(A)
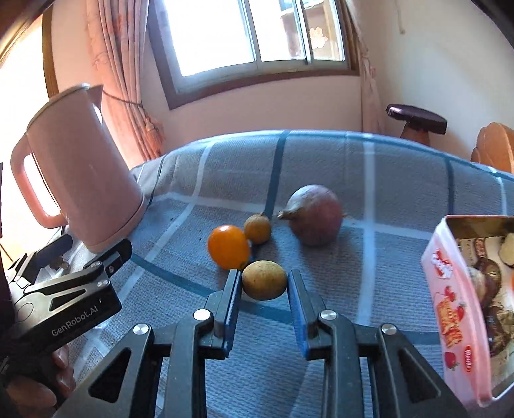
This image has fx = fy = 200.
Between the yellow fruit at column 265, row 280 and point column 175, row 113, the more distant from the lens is point column 175, row 113.
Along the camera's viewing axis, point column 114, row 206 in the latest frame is 0.233 m out.
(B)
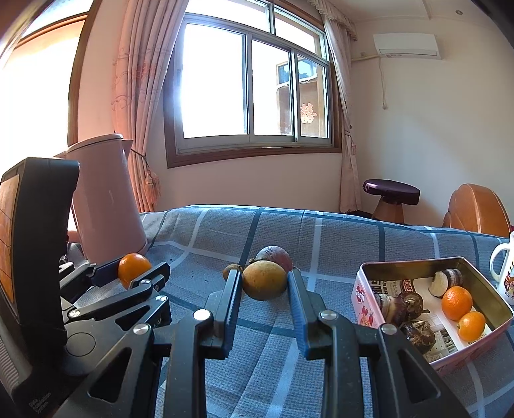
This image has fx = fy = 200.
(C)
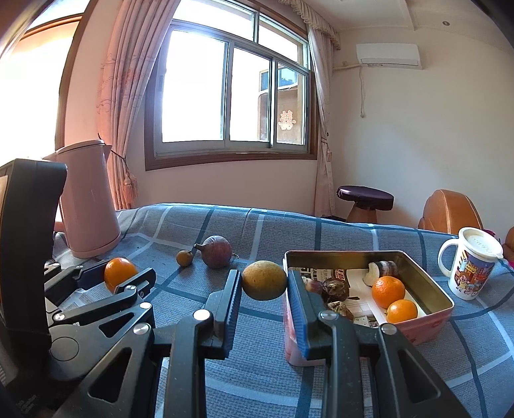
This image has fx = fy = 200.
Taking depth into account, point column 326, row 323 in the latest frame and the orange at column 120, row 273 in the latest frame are 0.159 m apart.
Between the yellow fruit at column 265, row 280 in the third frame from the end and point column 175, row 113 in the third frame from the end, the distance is 1.014 m.
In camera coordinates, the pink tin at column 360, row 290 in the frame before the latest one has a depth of 0.191 m.
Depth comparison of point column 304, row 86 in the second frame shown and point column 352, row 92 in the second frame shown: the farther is point column 352, row 92 in the second frame shown.
